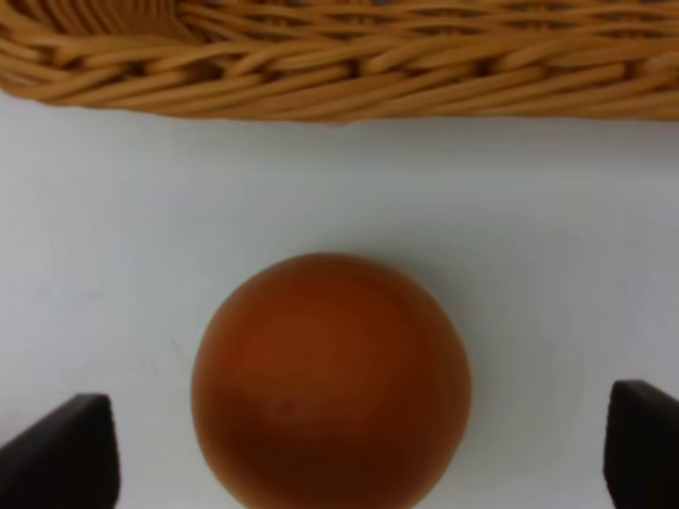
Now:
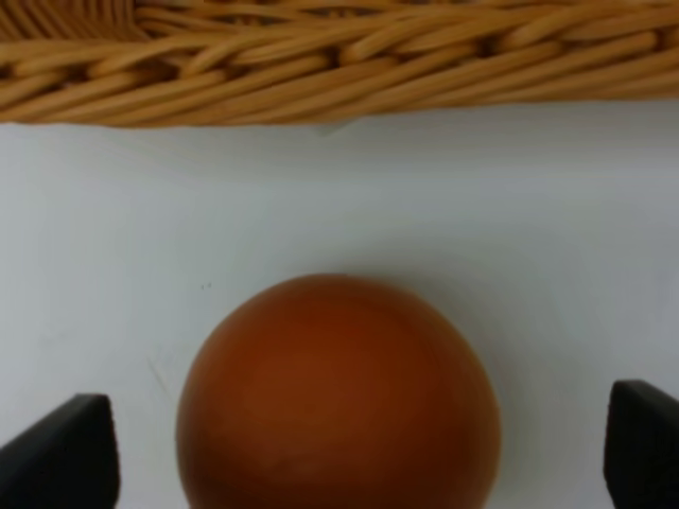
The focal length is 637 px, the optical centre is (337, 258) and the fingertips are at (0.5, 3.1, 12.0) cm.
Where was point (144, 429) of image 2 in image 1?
[159, 386]
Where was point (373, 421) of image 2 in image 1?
[359, 374]
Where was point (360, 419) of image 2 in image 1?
[347, 372]
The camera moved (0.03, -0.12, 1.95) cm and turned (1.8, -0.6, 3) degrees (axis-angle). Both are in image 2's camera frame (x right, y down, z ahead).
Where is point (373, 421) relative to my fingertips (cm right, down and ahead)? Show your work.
Match in image 1: (359, 374)
Lens distortion: small
Without the rotation = (359, 374) rotated by (-1.8, 0.6, -3) degrees = (372, 393)
Parallax in y = 393 − 421 = -28 px
Pixels from centre = 393 − 258 = 135 px
Depth = (focal length × move down − pixels from centre × move ahead) ÷ parallax = (637 × (-0.12) − 135 × 1.95) ÷ (-28) = (-76.44 − 263.25) ÷ (-28) = -339.69 ÷ (-28) = 12.1 cm
Right of the camera = (x − centre x) × depth ÷ focal length = (373 − 337) × 12.1 ÷ 637 = 0.7 cm
Down from the camera = (y − centre y) × depth ÷ focal length = (421 − 258) × 12.1 ÷ 637 = 3.1 cm
Offset = (right, down, depth) − fingertips = (0.7, 3.1, 12.1) − (0.5, 3.1, 12.0) = (0.2, 0.0, 0.1) cm
Between the fingers? yes
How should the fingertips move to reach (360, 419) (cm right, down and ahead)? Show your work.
Match in image 1: (347, 372)
Lens distortion: small
Without the rotation = (347, 372) rotated by (-1.8, 0.6, -3) degrees = (360, 392)
Parallax in y = 392 − 419 = -27 px
Pixels from centre = 392 − 258 = 134 px
Depth = (focal length × move down − pixels from centre × move ahead) ÷ parallax = (637 × (-0.12) − 134 × 1.95) ÷ (-27) = (-76.44 − 261.3) ÷ (-27) = -337.74 ÷ (-27) = 12.5 cm
Right of the camera = (x − centre x) × depth ÷ focal length = (360 − 337) × 12.5 ÷ 637 = 0.5 cm
Down from the camera = (y − centre y) × depth ÷ focal length = (419 − 258) × 12.5 ÷ 637 = 3.2 cm
Offset = (right, down, depth) − fingertips = (0.5, 3.2, 12.5) − (0.5, 3.1, 12.0) = (0.0, 0.1, 0.5) cm
Between the fingers? yes
